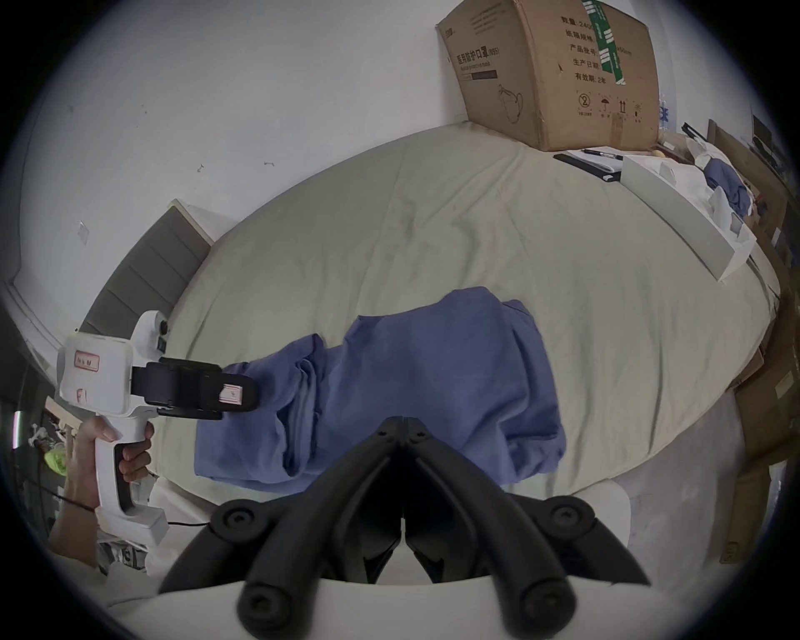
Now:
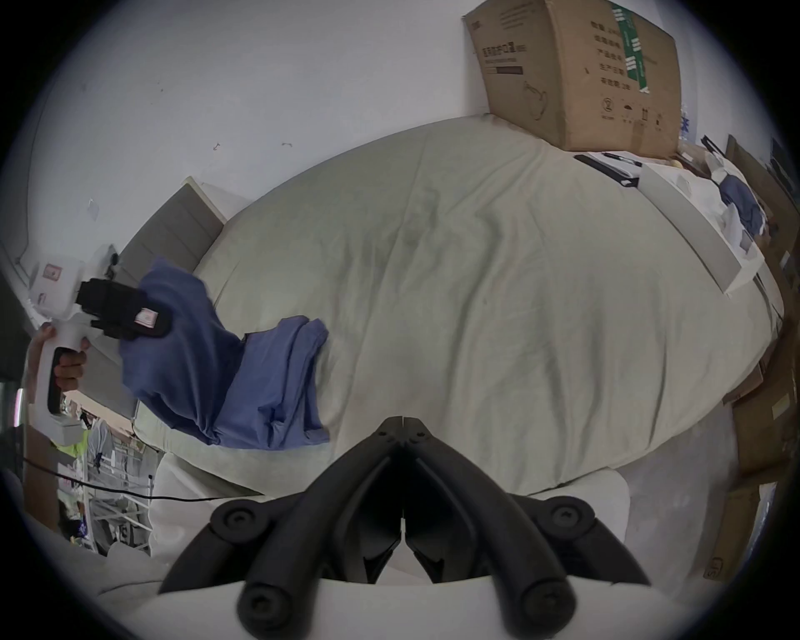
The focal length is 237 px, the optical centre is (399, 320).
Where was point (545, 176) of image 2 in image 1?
[524, 178]
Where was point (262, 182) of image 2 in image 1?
[246, 203]
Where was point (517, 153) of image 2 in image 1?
[495, 157]
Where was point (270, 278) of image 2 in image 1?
[253, 300]
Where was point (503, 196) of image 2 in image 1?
[481, 202]
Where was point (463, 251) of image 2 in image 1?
[441, 262]
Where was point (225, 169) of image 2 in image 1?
[210, 191]
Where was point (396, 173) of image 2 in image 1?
[374, 187]
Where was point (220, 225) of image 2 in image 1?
[207, 247]
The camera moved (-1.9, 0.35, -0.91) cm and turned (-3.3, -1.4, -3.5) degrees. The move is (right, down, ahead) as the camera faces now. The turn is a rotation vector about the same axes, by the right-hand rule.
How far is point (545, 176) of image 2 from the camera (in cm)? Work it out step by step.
In image 1: (524, 178)
Lens distortion: too large to triangulate
Estimated depth: about 34.6 cm
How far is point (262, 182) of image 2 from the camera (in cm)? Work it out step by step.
In image 1: (246, 203)
Lens distortion: too large to triangulate
Estimated depth: about 96.6 cm
